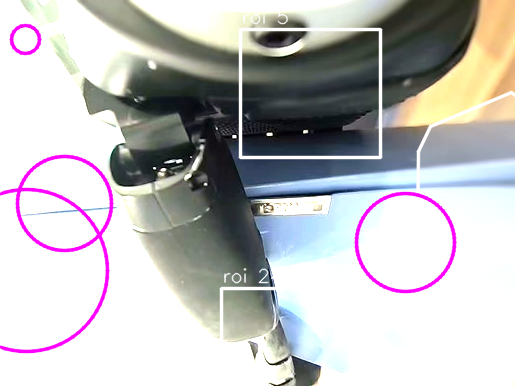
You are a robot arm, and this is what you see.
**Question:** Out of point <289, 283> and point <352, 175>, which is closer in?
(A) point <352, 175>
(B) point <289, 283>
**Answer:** (A)

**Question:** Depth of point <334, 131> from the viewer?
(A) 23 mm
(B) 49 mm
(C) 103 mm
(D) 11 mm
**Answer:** (C)

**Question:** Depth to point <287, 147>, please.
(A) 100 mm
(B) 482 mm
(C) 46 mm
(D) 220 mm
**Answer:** (A)

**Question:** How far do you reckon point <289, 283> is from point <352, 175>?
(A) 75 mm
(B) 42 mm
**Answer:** (A)

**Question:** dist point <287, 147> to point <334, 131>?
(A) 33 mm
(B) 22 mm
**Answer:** (B)

